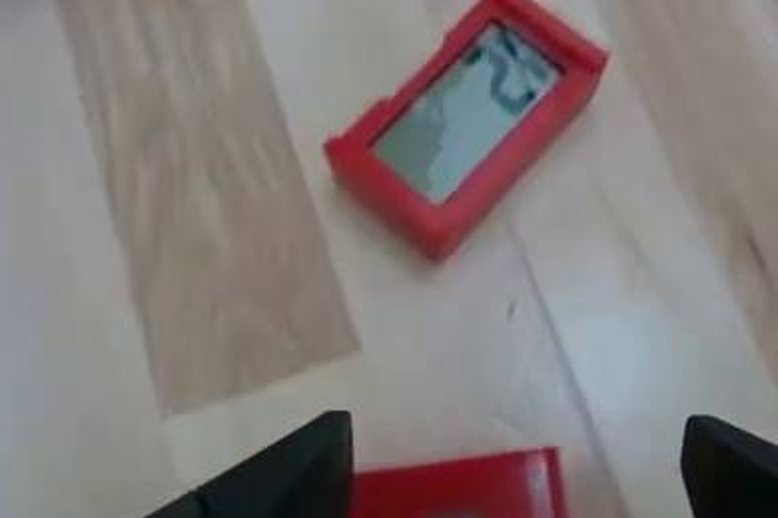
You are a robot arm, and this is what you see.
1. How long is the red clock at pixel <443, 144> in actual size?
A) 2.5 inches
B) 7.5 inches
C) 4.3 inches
A
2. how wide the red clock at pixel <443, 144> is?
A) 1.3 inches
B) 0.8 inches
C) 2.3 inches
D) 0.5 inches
A
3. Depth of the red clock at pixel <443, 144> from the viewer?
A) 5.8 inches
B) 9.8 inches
A
